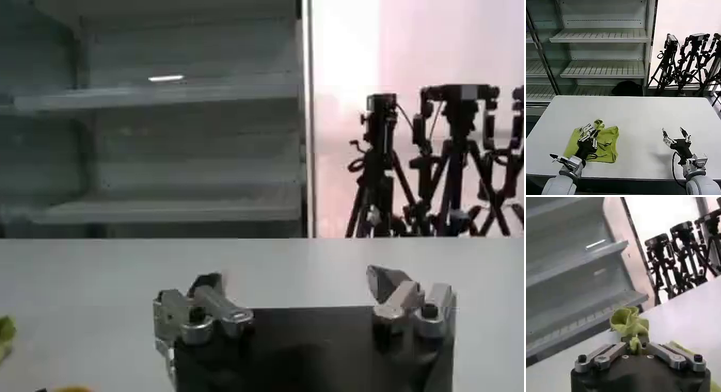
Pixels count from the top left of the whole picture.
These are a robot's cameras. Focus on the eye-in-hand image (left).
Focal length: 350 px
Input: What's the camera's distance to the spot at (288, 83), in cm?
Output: Roughly 100.5 centimetres.
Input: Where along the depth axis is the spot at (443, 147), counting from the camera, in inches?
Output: Roughly 44.6 inches.
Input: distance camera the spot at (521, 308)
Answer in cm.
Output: Depth: 35.1 centimetres.
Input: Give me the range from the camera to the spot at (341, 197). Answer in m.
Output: Roughly 1.492 metres.
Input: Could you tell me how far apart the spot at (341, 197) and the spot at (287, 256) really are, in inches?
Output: Approximately 39.4 inches.
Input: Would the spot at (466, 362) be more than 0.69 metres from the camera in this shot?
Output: No.
